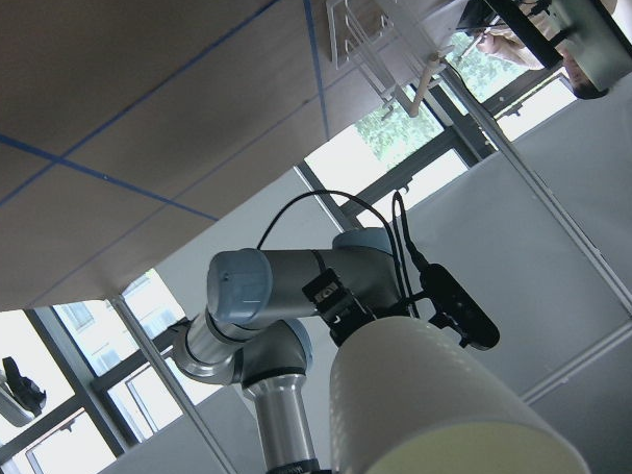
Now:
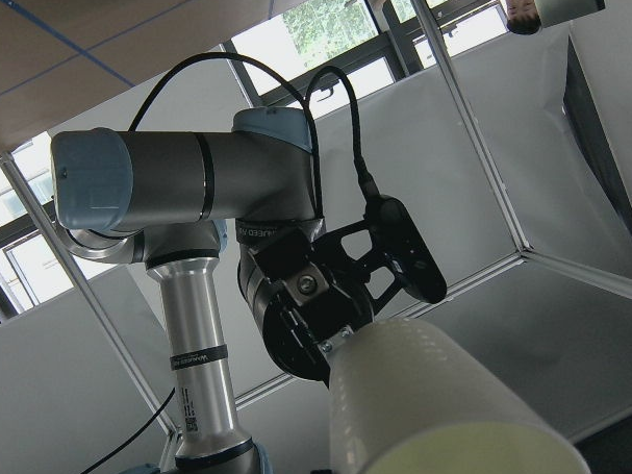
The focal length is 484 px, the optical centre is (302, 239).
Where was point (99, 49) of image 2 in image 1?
[182, 197]
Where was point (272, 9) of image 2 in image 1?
[328, 133]
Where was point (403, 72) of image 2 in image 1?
[475, 158]
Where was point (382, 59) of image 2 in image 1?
[452, 151]
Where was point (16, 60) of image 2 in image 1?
[117, 219]
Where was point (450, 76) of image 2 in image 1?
[512, 157]
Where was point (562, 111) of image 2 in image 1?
out of view
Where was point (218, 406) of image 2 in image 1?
out of view
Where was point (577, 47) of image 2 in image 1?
out of view
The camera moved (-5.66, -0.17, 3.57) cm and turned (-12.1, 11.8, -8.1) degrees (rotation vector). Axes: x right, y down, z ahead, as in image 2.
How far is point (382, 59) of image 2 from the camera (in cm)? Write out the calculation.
Same point in image 1: (452, 151)
Lens distortion: small
Corrected for the turn = (452, 151) rotated by (12.1, -11.8, 8.1) degrees = (371, 62)
Disparity in x = 371 - 382 = -11 px
Pixels from centre = 371 - 302 = 69 px
Depth = (focal length × move right - pixels from centre × move ahead) / disparity = (484 × (-5.66) - 69 × 3.57) / (-11) = (-2739.44 - 246.33) / (-11) = -2985.77 / (-11) = 271.4 cm
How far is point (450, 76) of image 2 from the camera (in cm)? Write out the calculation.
Same point in image 1: (512, 157)
Lens distortion: small
Corrected for the turn = (512, 157) rotated by (12.1, -11.8, 8.1) degrees = (426, 80)
Disparity in x = 426 - 450 = -24 px
Pixels from centre = 426 - 302 = 124 px
Depth = (focal length × move right - pixels from centre × move ahead) / disparity = (484 × (-5.66) - 124 × 3.57) / (-24) = (-2739.44 - 442.68) / (-24) = -3182.12 / (-24) = 132.6 cm
